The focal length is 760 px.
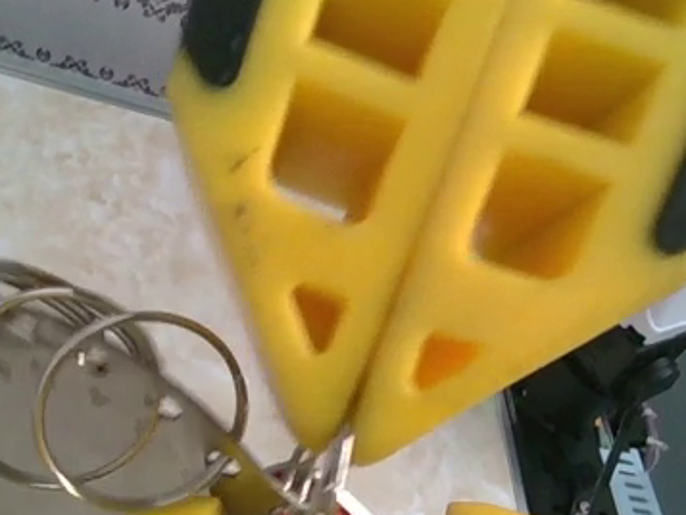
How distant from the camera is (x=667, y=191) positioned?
6.9cm

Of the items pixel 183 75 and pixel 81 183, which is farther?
pixel 81 183

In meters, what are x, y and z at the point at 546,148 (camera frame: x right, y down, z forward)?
(0.018, -0.010, 0.067)

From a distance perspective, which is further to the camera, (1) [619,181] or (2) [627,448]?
(2) [627,448]

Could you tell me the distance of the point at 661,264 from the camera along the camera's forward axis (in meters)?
0.070

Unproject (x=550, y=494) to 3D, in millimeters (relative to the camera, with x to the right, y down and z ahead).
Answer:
(147, 168, 535)

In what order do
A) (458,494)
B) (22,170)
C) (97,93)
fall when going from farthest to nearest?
(97,93) > (22,170) > (458,494)

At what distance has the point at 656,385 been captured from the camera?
50.1cm

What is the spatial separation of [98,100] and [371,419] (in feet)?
2.065

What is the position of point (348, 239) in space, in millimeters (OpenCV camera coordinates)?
(1, -2, 69)

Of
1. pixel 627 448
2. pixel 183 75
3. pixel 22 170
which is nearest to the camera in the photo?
pixel 183 75

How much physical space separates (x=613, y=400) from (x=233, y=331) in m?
0.269

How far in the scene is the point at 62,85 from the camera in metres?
0.656

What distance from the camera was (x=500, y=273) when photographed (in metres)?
0.070

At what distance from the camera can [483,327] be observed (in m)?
0.070

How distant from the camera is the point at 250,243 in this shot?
69 mm

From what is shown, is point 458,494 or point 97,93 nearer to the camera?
point 458,494

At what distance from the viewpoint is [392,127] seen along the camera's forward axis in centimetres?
6.9

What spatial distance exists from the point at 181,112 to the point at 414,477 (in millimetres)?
474

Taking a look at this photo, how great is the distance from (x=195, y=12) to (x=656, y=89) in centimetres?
4.1

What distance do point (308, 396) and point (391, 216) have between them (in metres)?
0.019

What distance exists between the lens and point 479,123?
0.067 meters

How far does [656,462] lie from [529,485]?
0.454 ft
